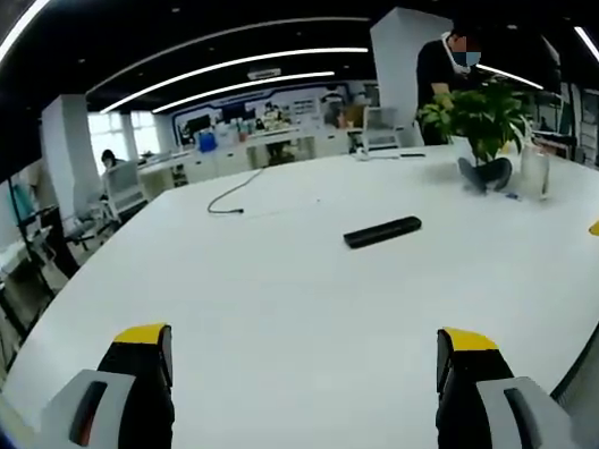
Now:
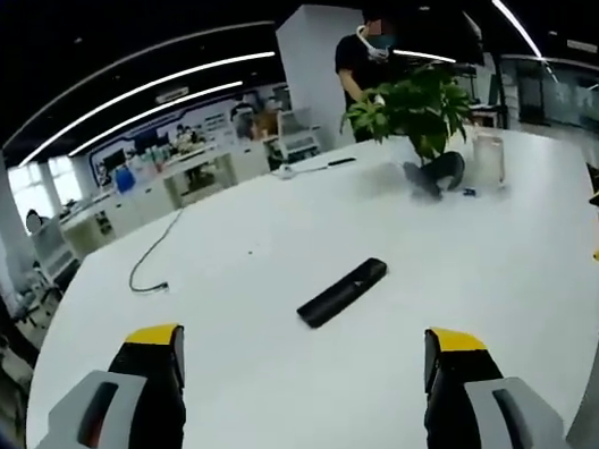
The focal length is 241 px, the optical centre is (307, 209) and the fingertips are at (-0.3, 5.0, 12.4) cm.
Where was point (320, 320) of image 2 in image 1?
[360, 244]
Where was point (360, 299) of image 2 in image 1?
[395, 239]
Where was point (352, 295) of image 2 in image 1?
[390, 234]
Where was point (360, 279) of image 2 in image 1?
[399, 226]
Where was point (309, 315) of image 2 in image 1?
[352, 239]
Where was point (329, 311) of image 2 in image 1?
[369, 240]
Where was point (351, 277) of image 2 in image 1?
[393, 223]
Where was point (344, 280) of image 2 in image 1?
[386, 224]
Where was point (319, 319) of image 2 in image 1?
[359, 243]
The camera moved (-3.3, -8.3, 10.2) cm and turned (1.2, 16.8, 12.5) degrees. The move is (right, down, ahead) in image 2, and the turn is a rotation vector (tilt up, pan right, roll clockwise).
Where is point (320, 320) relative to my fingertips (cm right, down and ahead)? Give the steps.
Same point in image 1: (360, 244)
Lens distortion: too large to triangulate
Depth ≈ 28.9 cm
Right of the camera ≈ 1.7 cm
Down from the camera ≈ 14.4 cm
From the fingertips = (right, down, depth) − fingertips = (1.7, 14.4, 28.9) − (-0.3, 5.0, 12.4) = (2.0, 9.4, 16.5) cm
Is that point where the fingertips would close? no
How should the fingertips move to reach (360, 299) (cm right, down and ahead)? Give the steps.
Same point in image 1: (395, 239)
Lens distortion: too large to triangulate
Depth ≈ 31.2 cm
Right of the camera ≈ 7.4 cm
Down from the camera ≈ 12.5 cm
From the fingertips = (right, down, depth) − fingertips = (7.4, 12.5, 31.2) − (-0.3, 5.0, 12.4) = (7.7, 7.5, 18.8) cm
Is that point where the fingertips would close? no
